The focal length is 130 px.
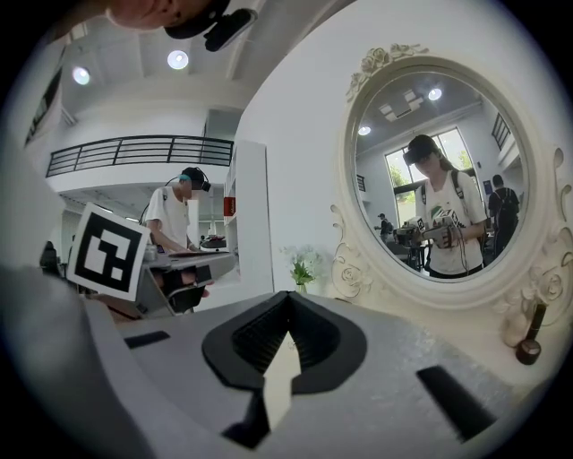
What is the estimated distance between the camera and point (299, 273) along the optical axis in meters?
0.487

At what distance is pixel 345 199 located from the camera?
15.22 inches

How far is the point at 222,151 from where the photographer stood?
3.189 metres

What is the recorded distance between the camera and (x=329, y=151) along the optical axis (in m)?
0.459

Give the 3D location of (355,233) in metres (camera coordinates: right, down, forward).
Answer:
(0.194, 0.021, 0.360)

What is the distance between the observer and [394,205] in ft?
1.010

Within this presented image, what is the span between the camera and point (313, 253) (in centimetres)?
46.7

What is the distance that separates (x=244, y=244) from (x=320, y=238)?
617 millimetres

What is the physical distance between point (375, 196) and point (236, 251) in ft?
4.677

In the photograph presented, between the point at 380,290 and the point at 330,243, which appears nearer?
the point at 380,290

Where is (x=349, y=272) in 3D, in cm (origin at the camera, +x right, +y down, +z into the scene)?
(18.6, 13.8, 37.3)

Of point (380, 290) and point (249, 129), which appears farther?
point (249, 129)

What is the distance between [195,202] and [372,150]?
339.0 centimetres

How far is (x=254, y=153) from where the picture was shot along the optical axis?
105.4 centimetres

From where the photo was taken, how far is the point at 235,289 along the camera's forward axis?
87.4 cm

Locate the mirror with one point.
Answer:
(443, 189)

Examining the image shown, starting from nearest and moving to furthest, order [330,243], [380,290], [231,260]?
[231,260] → [380,290] → [330,243]

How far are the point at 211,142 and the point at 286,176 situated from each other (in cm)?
368.9
